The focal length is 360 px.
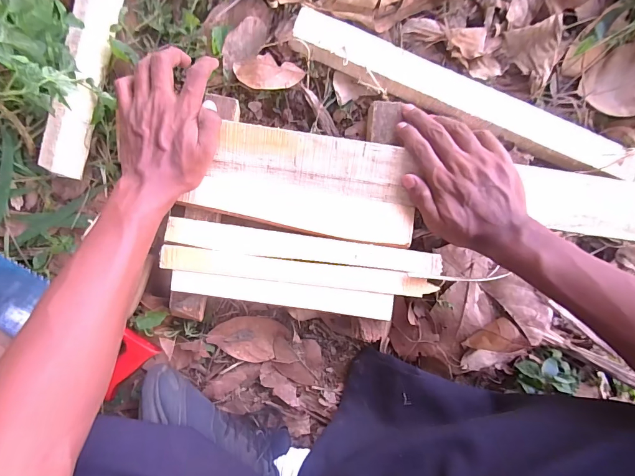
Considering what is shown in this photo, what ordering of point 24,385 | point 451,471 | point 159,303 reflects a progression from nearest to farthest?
point 24,385 → point 451,471 → point 159,303

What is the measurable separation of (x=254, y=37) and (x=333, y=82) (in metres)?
0.104

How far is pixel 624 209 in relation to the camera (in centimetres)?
40.3

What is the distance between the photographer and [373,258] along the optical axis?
39.6cm

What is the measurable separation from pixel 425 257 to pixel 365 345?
0.144 m

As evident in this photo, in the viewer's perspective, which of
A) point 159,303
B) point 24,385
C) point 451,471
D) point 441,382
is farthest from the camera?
point 159,303

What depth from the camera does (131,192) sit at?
326mm

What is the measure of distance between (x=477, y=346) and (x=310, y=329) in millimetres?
191

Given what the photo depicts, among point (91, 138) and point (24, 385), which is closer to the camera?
point (24, 385)

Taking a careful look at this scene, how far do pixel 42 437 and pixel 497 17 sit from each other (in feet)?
1.846

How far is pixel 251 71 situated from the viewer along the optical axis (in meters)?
0.407

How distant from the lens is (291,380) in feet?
1.494

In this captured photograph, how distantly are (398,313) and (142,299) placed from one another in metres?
0.317

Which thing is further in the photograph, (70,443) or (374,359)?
(374,359)

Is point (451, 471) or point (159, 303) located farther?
point (159, 303)

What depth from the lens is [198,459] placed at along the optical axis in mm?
359

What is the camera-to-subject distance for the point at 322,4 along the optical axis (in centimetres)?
41.1

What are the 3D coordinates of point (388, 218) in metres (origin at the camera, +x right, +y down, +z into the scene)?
(0.077, -0.020, 0.400)

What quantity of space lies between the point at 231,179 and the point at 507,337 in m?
0.350

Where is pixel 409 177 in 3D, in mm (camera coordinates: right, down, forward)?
(94, -62, 381)

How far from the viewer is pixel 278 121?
17.24 inches

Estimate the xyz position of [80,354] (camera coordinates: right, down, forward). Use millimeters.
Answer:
(-167, 82, 234)

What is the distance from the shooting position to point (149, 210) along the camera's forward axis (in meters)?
0.324
